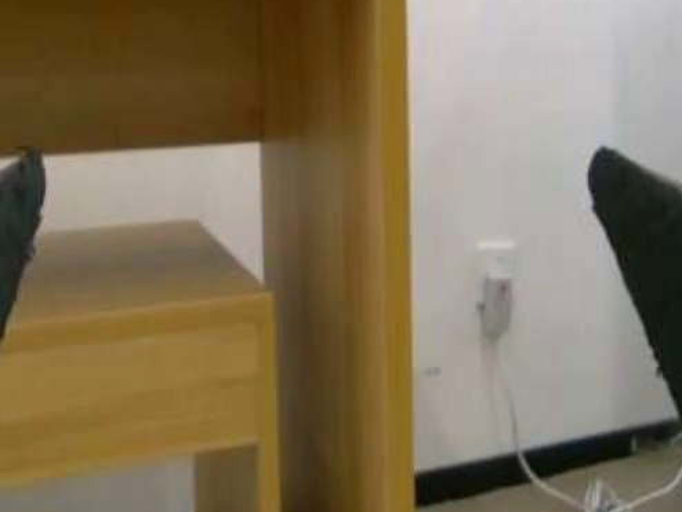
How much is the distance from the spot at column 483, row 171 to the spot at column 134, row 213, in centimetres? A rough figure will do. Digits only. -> 72
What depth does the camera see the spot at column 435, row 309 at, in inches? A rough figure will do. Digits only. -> 57
